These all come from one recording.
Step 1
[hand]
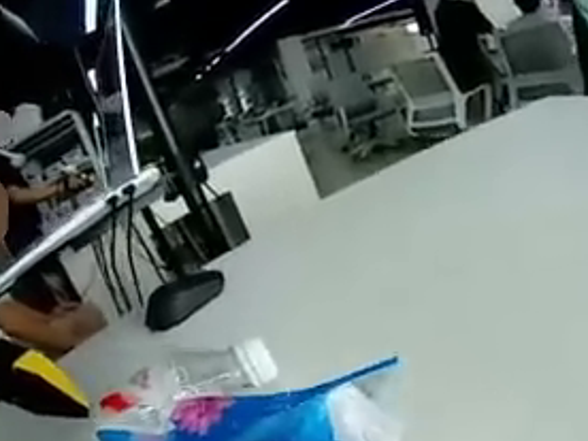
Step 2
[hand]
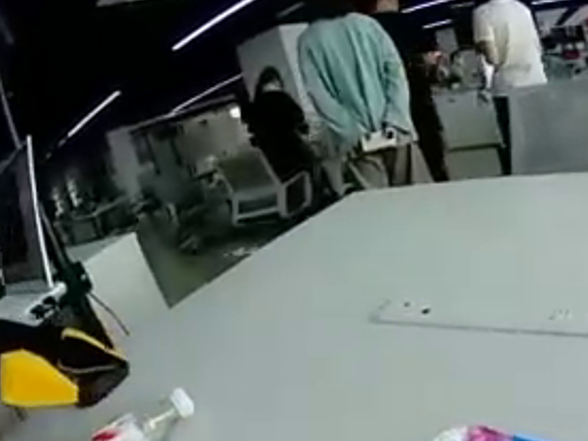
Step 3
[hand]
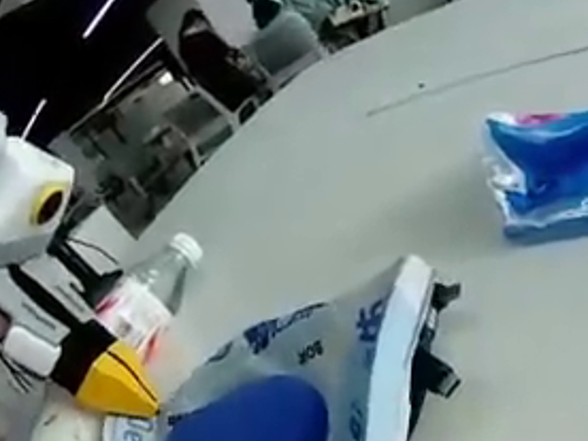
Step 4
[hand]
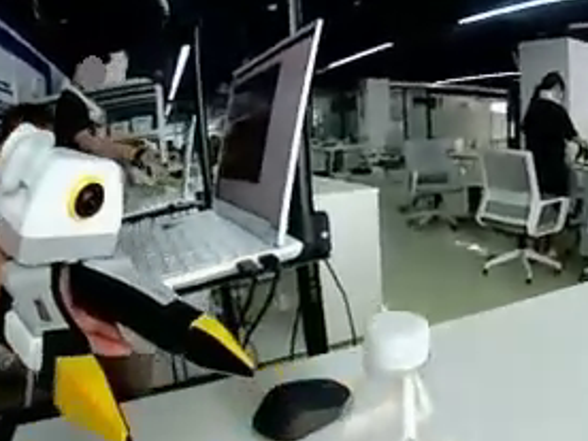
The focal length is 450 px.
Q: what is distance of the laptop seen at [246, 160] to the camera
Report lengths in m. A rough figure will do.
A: 0.6 m.
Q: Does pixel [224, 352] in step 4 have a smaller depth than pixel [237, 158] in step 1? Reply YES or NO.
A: YES.
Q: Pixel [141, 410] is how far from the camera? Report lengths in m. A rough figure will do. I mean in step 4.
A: 0.4 m.
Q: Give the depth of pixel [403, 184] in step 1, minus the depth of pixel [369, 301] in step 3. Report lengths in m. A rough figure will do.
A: 0.4 m.
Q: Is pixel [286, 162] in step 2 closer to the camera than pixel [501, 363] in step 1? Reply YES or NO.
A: NO.
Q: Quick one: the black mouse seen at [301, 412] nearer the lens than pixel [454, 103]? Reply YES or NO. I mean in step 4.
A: YES.
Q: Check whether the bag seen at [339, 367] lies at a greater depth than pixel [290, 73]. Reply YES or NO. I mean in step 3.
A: NO.
